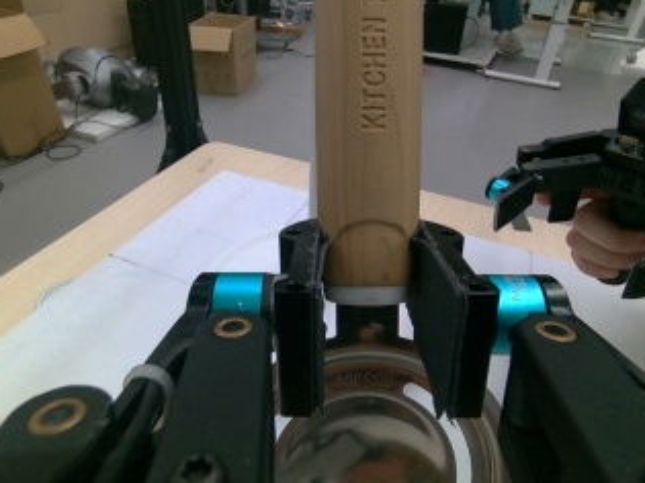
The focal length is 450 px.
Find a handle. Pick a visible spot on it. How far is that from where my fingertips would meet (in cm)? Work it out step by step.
Where the fingertips would meet: pixel (361, 266), depth ≈ 11.4 cm
Handle: pixel (367, 123), depth ≈ 8.4 cm
Forward = object depth − fingertip depth = 8.4 − 11.4 = -3.0 cm
Right of the fingertips ≈ -0.1 cm
Down from the fingertips ≈ -2.9 cm
Straight-line distance = √(forward² + right² + down²) = √((-3.0)² + (-0.1)² + (-2.9)²) = 4.2 cm
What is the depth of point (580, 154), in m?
0.297
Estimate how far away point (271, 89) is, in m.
2.654
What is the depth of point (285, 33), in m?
3.573
